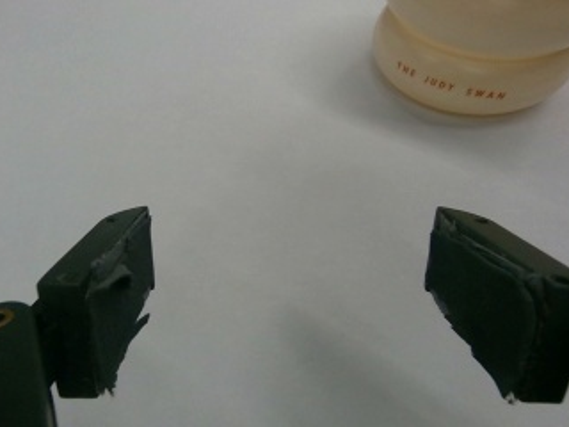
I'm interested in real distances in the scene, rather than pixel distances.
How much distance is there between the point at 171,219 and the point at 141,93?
10.0 centimetres

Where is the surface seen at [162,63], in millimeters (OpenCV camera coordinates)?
(-80, -99, 249)

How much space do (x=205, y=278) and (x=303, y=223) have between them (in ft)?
0.163

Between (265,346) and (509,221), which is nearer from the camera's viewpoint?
(265,346)

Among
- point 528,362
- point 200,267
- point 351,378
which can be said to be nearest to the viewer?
point 528,362

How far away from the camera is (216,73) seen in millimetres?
239

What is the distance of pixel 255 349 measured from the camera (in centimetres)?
14.4

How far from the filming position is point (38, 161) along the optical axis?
19.8 centimetres

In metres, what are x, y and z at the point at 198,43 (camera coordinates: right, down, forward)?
(-0.059, -0.116, 0.260)

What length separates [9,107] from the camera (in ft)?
0.741

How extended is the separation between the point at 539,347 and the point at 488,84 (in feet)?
0.508

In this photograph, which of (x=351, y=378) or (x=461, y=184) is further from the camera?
(x=461, y=184)

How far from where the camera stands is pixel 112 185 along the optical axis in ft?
0.617

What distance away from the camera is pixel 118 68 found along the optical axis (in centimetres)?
24.7

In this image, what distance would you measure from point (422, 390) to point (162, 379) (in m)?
0.092

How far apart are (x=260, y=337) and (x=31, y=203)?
13.2 cm

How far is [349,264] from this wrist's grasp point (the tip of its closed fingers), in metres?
0.060

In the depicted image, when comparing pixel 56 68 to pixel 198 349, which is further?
pixel 56 68

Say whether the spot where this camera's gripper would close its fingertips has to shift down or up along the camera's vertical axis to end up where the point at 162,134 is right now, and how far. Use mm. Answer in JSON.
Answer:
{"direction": "up", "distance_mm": 50}

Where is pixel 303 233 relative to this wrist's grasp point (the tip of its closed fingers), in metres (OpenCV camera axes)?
(0.008, 0.003, 0.060)

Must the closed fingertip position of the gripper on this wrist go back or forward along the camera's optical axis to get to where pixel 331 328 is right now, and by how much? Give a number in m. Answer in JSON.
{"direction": "forward", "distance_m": 0.036}

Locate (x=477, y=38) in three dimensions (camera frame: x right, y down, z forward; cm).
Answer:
(8.5, -7.8, 17.7)

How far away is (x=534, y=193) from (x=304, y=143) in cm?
10.9

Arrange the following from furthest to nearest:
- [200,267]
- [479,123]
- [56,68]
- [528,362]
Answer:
1. [56,68]
2. [479,123]
3. [200,267]
4. [528,362]

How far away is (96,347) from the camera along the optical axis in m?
0.067

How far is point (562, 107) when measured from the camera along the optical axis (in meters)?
0.218

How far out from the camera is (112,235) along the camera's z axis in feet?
0.264
